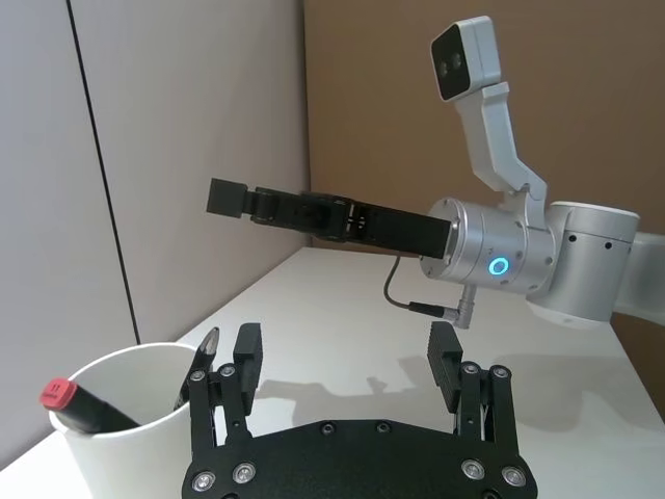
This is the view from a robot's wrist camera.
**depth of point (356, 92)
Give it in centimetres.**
72.5

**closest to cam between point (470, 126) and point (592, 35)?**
point (470, 126)

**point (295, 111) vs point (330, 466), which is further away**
point (295, 111)

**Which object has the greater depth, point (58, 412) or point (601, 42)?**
point (601, 42)

